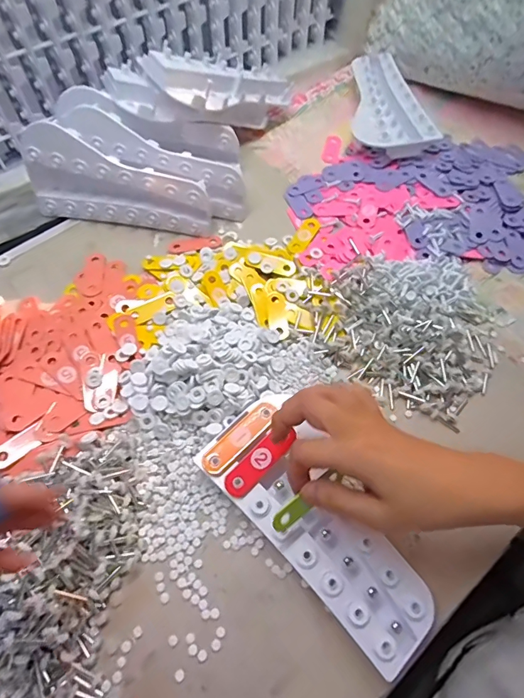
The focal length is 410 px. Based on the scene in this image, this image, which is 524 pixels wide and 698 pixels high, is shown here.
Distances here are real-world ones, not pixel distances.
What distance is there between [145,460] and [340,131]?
566 mm

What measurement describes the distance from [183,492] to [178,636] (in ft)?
0.381

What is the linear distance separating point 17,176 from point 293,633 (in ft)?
2.102

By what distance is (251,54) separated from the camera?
2.121 ft

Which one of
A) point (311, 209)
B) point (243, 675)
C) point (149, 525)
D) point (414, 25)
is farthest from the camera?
point (414, 25)

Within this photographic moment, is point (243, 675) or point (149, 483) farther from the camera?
point (149, 483)

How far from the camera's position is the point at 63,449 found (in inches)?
15.72

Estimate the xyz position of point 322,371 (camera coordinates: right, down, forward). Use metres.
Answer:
(0.066, 0.025, 0.451)

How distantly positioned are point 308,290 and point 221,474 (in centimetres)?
24.0

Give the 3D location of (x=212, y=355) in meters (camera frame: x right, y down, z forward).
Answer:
(-0.051, 0.007, 0.429)

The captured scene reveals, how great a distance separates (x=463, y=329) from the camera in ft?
1.572

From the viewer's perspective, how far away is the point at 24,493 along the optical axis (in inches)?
9.28

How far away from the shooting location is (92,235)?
546mm

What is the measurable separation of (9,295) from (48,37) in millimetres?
319

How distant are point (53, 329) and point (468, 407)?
0.467 m

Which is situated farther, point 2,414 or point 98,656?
point 2,414

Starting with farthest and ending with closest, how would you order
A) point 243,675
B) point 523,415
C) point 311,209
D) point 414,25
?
point 414,25 > point 311,209 > point 523,415 > point 243,675

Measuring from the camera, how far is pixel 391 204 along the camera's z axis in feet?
1.817

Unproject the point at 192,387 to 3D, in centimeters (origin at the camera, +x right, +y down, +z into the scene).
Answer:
(-7.0, 3.9, 41.4)

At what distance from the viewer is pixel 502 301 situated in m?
0.505

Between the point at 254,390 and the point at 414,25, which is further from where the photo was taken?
the point at 414,25

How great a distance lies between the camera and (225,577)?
36.7cm

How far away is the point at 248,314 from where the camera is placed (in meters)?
0.483
